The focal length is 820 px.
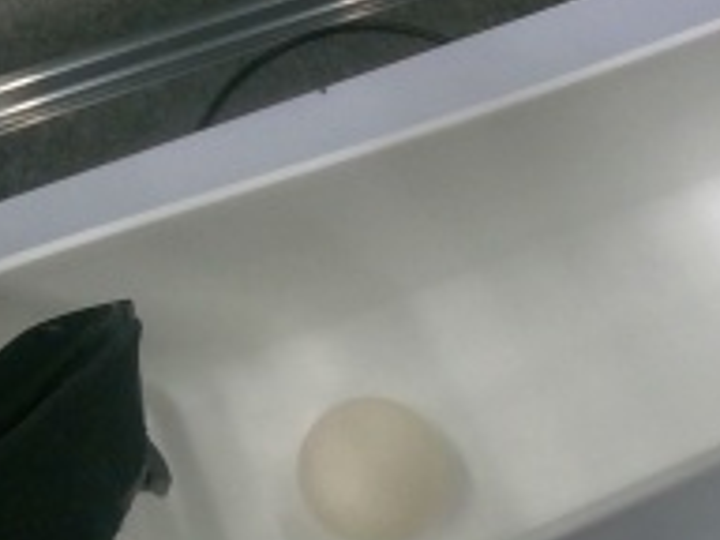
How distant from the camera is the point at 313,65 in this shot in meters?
1.202

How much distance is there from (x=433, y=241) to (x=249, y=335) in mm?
63

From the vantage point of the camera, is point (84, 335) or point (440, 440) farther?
point (440, 440)

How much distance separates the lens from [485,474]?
0.248 metres

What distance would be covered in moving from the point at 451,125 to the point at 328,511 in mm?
124

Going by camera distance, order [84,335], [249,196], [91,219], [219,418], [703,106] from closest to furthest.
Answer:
[84,335] → [249,196] → [703,106] → [219,418] → [91,219]

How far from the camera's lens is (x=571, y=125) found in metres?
0.216

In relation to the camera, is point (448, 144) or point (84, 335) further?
point (448, 144)

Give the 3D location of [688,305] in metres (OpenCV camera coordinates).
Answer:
(0.110, 0.012, 0.268)

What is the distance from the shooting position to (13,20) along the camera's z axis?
1.252m

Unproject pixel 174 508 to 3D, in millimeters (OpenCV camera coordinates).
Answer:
(-56, 72, 247)

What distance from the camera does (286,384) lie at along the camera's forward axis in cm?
26.5

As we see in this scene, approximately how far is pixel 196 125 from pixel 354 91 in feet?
2.904

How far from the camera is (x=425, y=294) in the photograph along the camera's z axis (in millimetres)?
271

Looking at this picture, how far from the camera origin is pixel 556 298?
272 mm

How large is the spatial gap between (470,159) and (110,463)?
147 millimetres

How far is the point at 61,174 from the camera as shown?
1147 mm

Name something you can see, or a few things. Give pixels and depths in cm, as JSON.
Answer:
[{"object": "bin", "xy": [650, 230], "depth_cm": 27.9}, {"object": "pale ball", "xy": [380, 466], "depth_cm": 25.1}]
